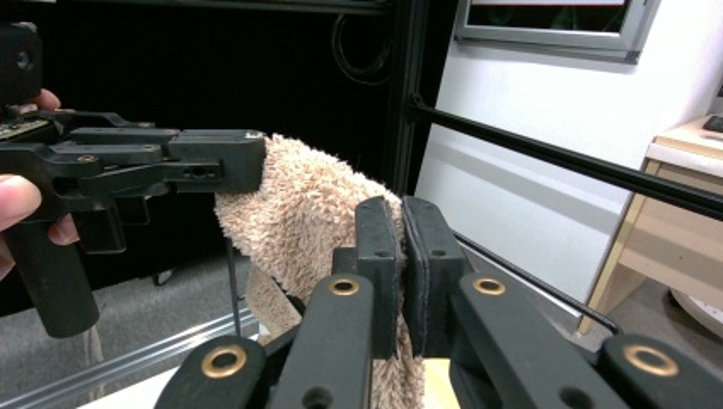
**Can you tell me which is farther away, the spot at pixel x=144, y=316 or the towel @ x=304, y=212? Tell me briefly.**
The spot at pixel x=144, y=316 is the farther one.

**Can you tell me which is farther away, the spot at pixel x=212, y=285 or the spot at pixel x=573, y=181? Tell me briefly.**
The spot at pixel x=212, y=285 is the farther one.

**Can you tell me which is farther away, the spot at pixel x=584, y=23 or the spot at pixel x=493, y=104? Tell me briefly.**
The spot at pixel x=493, y=104 is the farther one.

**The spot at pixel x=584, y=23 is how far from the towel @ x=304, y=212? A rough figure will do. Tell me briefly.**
About 124 cm.

